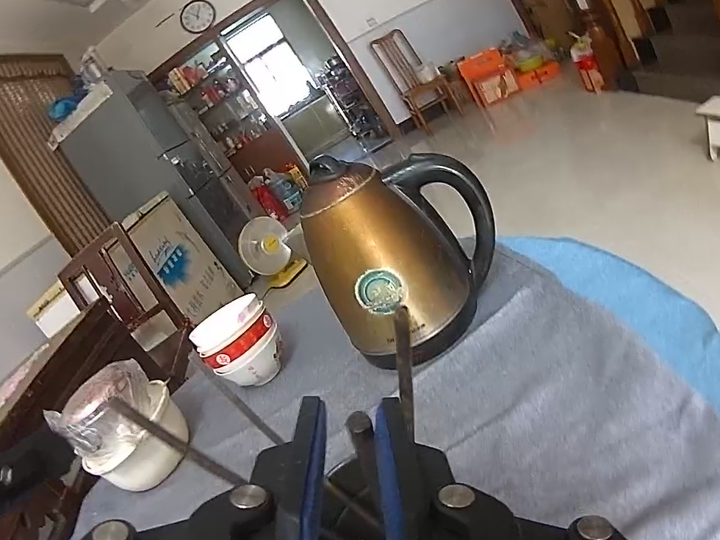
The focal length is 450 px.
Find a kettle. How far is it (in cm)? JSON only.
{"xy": [380, 244], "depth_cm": 44.7}
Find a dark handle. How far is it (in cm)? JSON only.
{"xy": [412, 174], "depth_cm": 45.7}
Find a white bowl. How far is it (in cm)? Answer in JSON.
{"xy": [257, 366], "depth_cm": 61.0}
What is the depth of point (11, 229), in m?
1.960
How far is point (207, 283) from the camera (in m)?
2.478
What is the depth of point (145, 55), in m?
3.930
